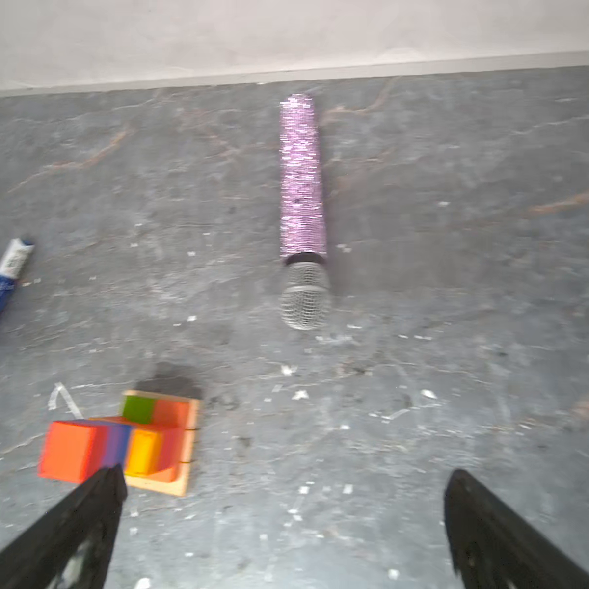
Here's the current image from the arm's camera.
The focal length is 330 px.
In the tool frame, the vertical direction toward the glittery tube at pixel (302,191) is up.
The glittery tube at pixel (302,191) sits 266 millimetres from the gripper's fingertips.
